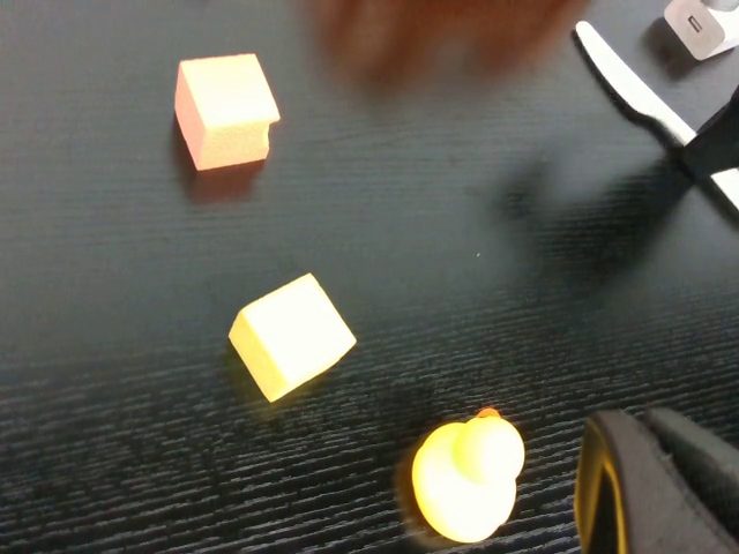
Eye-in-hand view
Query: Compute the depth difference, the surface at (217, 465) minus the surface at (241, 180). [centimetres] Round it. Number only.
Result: -6
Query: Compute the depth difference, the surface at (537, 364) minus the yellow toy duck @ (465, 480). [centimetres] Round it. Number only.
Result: 7
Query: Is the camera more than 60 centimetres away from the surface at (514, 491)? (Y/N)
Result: N.
